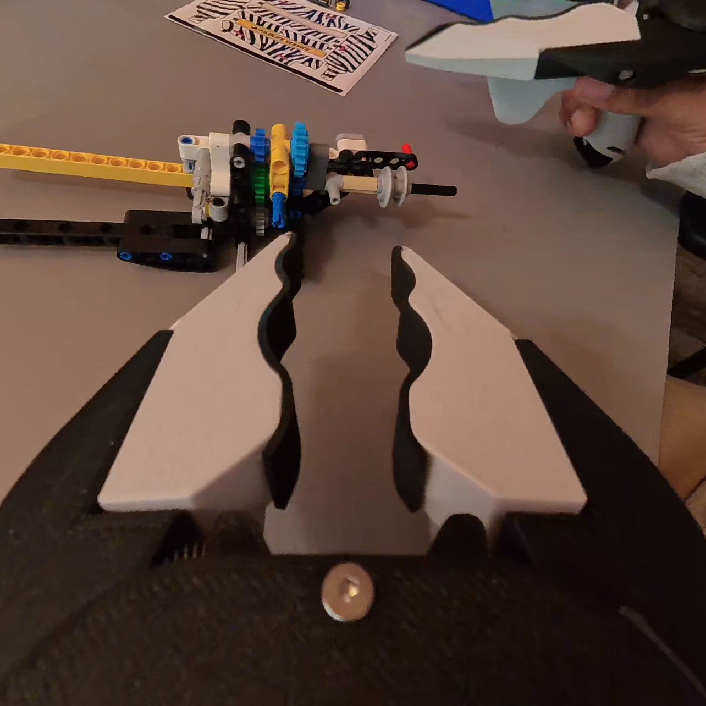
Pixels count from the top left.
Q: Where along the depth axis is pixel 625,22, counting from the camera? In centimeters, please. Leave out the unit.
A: 17.2
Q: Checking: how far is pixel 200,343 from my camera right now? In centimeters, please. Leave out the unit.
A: 9.2
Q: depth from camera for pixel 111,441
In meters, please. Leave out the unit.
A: 0.075
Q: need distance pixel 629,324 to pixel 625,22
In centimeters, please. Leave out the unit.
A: 14.3
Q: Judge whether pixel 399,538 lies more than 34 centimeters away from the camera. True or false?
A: False
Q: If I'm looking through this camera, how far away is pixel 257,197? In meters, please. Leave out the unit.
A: 0.184
